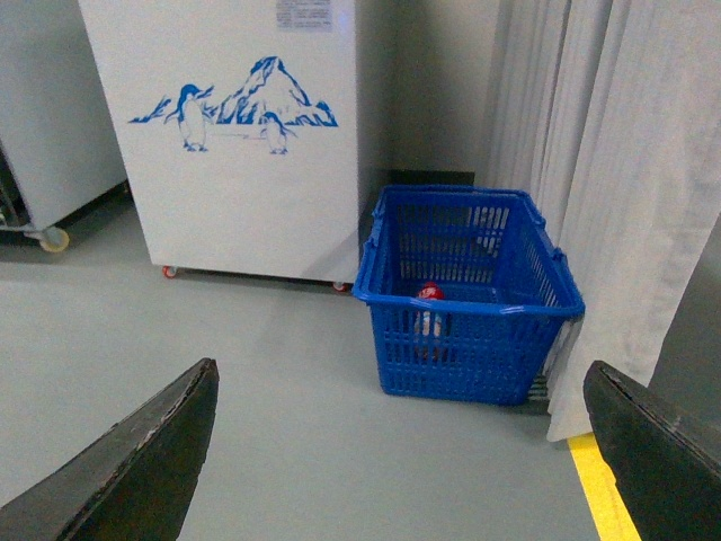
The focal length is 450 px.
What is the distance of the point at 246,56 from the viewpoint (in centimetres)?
75.0

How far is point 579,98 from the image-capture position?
2.124 feet

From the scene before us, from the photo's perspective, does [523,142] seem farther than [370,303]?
Yes

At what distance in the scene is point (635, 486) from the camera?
0.276 ft

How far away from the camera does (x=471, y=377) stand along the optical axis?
74.3 cm

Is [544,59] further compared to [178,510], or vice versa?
[544,59]

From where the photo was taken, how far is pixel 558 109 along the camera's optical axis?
0.719 metres

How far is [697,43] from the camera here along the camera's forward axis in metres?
0.410

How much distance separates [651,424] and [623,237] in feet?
1.728

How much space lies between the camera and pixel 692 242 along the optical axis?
488 millimetres

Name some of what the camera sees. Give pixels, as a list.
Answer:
- drink (427, 295)
- basket (473, 308)

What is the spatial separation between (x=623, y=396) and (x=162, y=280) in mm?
1149

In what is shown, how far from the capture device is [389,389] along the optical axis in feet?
2.588

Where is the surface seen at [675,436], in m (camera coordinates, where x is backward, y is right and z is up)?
(-0.074, 0.053, -0.027)

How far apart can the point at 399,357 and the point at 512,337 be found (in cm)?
18.3

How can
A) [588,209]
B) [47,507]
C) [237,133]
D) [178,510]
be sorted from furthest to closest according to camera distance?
1. [237,133]
2. [588,209]
3. [178,510]
4. [47,507]

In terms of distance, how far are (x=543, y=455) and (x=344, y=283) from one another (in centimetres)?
51.6

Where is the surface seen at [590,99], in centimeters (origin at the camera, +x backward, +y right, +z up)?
(-61.3, 31.7, 24.3)
